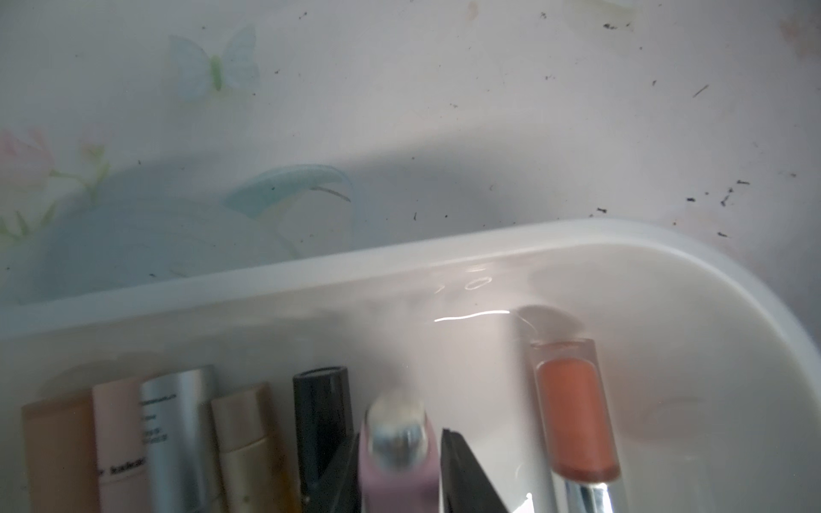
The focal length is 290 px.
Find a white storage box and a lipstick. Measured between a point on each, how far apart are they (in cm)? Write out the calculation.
White storage box: at (426, 314), depth ≈ 12.1 cm
Lipstick: at (588, 487), depth ≈ 10.1 cm
Gap in the image plane ≈ 7.8 cm
Depth gap = 12.1 - 10.1 = 2.0 cm
Total distance = √(gap in the image plane² + depth gap²) = √(7.8² + 2.0²) = 8.1 cm
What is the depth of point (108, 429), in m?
0.100
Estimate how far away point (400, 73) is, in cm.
13.5
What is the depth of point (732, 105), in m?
0.136
